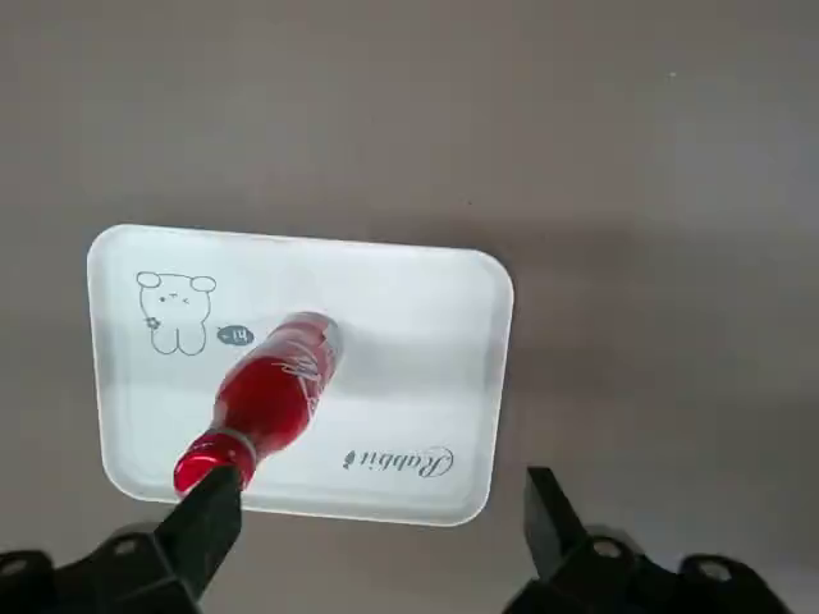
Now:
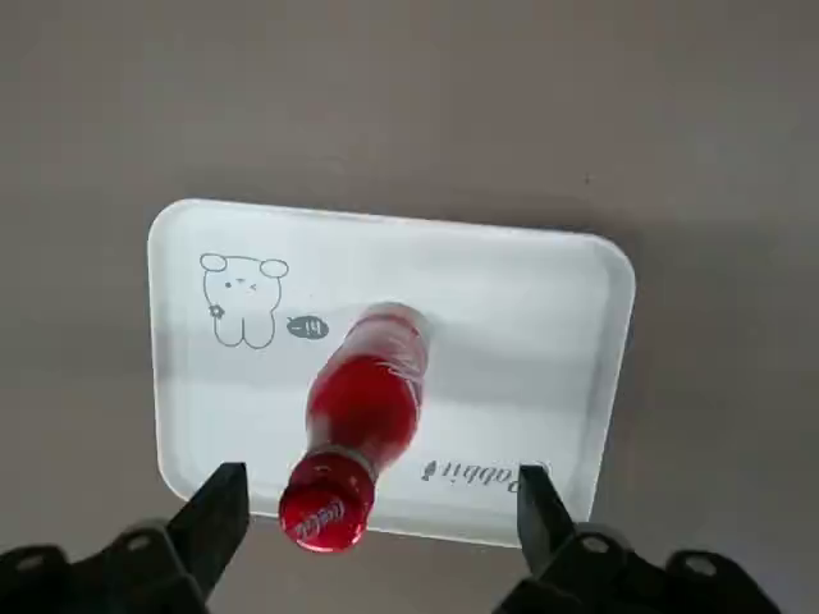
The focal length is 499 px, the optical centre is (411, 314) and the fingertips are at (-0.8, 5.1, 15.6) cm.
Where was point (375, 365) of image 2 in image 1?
[272, 365]
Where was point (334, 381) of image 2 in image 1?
[236, 379]
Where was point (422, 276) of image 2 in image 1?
[333, 289]
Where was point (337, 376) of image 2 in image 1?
[239, 374]
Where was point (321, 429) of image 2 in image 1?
[220, 416]
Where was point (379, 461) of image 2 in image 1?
[264, 442]
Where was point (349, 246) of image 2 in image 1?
[269, 263]
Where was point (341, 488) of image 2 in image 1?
[219, 459]
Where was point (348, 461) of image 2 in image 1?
[232, 439]
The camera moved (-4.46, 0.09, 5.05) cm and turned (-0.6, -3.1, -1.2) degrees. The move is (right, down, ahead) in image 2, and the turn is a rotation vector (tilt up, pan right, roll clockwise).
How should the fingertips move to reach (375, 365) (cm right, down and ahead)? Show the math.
In image 1: (272, 365)
Lens distortion: small
Without the rotation = (272, 365) rotated by (0.6, 3.1, 1.2) degrees = (300, 356)
Shift in x = 300 − 375 = -75 px
Pixels from centre = 300 − 411 = -111 px
Depth = (focal length × move right − pixels from centre × move ahead) / shift = (499 × (-4.46) − (-111) × 5.05) / (-75) = (-2225.54 − (-560.55)) / (-75) = -1664.99 / (-75) = 22.2 cm
Right of the camera = (x − centre x) × depth / focal length = (375 − 411) × 22.2 / 499 = -1.6 cm
Down from the camera = (y − centre y) × depth / focal length = (365 − 314) × 22.2 / 499 = 2.3 cm
Offset = (right, down, depth) − fingertips = (-1.6, 2.3, 22.2) − (-0.8, 5.1, 15.6) = (-0.8, -2.8, 6.6) cm
Would closing now pinch that exact spot? no
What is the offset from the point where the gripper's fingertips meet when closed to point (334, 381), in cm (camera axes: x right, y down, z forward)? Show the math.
In image 1: (236, 379)
Lens distortion: small
Without the rotation = (236, 379) rotated by (0.6, 3.1, 1.2) degrees = (265, 369)
Shift in x = 265 − 334 = -69 px
Pixels from centre = 265 − 411 = -146 px
Depth = (focal length × move right − pixels from centre × move ahead) / shift = (499 × (-4.46) − (-146) × 5.05) / (-69) = (-2225.54 − (-737.3)) / (-69) = -1488.24 / (-69) = 21.6 cm
Right of the camera = (x − centre x) × depth / focal length = (334 − 411) × 21.6 / 499 = -3.3 cm
Down from the camera = (y − centre y) × depth / focal length = (381 − 314) × 21.6 / 499 = 2.9 cm
Offset = (right, down, depth) − fingertips = (-3.3, 2.9, 21.6) − (-0.8, 5.1, 15.6) = (-2.5, -2.2, 6.0) cm
Would closing now pinch that exact spot? no
